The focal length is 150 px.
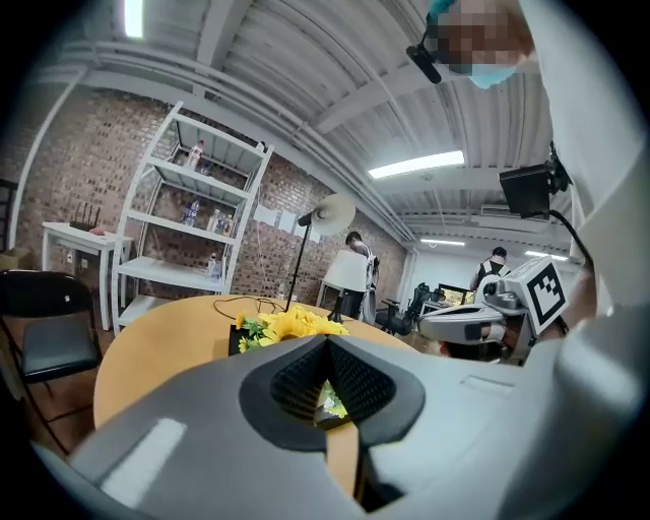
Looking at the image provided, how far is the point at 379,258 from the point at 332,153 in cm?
294.3

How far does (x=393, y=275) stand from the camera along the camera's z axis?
16.050ft

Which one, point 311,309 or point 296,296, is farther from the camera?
point 296,296

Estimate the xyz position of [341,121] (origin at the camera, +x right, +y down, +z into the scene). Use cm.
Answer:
(20.3, -162.0, 143.7)

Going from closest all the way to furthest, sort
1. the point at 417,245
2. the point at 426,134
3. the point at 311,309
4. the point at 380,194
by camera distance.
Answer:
the point at 311,309 < the point at 426,134 < the point at 380,194 < the point at 417,245

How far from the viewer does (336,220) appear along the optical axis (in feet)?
1.74

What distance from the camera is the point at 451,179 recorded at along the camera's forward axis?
1.77m

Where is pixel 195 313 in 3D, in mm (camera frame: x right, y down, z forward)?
(-427, 181, 404)

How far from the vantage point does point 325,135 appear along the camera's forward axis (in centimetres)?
202.2

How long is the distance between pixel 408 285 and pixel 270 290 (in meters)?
4.50

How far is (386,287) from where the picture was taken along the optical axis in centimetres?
464.2

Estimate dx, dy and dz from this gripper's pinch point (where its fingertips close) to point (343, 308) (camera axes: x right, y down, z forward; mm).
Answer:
(233, 563, 1739)

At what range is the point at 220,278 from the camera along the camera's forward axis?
4.048ft

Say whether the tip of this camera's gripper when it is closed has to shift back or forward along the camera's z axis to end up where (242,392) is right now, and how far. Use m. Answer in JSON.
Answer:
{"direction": "back", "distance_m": 0.064}

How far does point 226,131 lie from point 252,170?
69.4 centimetres

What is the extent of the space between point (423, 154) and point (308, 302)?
2670 millimetres

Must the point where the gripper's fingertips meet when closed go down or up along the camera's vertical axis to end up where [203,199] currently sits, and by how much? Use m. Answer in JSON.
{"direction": "up", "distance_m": 0.722}

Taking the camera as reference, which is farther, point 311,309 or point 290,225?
point 290,225

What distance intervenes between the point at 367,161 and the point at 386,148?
479mm

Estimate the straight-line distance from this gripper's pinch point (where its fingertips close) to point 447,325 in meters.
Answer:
0.13

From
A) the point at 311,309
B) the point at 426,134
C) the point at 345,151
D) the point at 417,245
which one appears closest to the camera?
the point at 311,309

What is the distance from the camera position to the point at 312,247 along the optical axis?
99.45 inches

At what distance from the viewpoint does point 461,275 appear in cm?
374.5

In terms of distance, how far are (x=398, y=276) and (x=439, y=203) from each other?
3474mm

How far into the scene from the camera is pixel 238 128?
144.9cm

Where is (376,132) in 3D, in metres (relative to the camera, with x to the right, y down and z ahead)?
(0.731, -1.787, 1.739)

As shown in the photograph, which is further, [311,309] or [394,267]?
[394,267]
